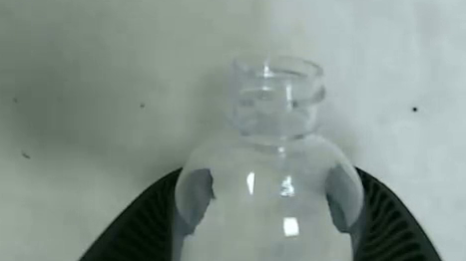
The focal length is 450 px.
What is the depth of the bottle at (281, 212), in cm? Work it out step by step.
Physical size ~ 4.9 cm
Opposite edges: (176, 212), (360, 212)
Apparent size = 360 - 176 = 184 px
Distance from the camera = focal length * physical size / apparent size = 450 * 4.9 / 184 = 12.0 cm
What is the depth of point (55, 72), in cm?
12.0
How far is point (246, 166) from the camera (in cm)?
12.2
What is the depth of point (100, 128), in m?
0.126
